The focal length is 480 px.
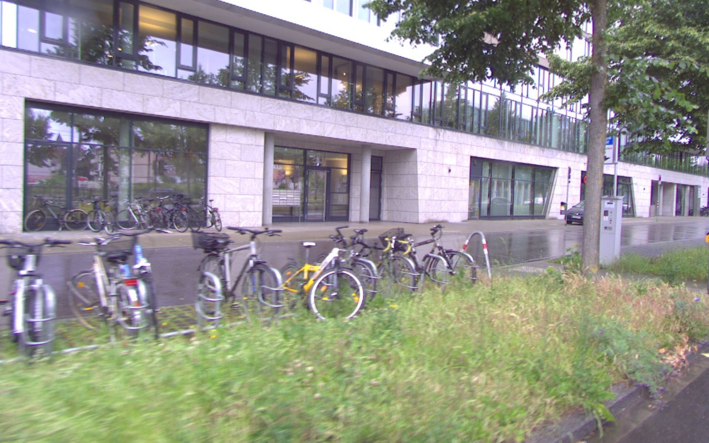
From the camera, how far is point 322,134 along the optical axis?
1955cm

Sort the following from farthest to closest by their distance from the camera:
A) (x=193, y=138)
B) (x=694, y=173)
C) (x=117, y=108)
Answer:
(x=694, y=173), (x=193, y=138), (x=117, y=108)

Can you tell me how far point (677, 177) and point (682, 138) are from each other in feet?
149

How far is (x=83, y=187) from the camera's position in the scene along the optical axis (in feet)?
63.6

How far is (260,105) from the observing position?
694 inches

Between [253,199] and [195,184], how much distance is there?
5.40 meters

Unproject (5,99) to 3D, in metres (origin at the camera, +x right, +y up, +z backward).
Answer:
(-9.41, 3.17, -12.54)

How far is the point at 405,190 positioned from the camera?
80.0 feet

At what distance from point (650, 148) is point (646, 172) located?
3710 centimetres

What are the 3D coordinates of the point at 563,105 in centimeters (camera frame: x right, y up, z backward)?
(571, 306, -1308)

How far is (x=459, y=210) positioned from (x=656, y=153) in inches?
545

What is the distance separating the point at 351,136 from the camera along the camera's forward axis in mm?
20658

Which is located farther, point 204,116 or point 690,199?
point 690,199

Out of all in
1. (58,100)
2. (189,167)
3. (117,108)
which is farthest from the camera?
(189,167)

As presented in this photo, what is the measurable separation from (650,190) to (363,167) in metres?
35.0

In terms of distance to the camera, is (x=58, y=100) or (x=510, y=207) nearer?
(x=58, y=100)

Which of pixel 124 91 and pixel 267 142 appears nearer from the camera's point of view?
pixel 124 91

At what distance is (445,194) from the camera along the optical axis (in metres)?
25.1

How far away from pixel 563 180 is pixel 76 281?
3359 centimetres

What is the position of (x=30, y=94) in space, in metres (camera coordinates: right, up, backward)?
(-8.97, 3.37, -12.91)

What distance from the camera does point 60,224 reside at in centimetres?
1384

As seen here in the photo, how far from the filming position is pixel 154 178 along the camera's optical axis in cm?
2327

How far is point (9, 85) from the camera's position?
12.6m
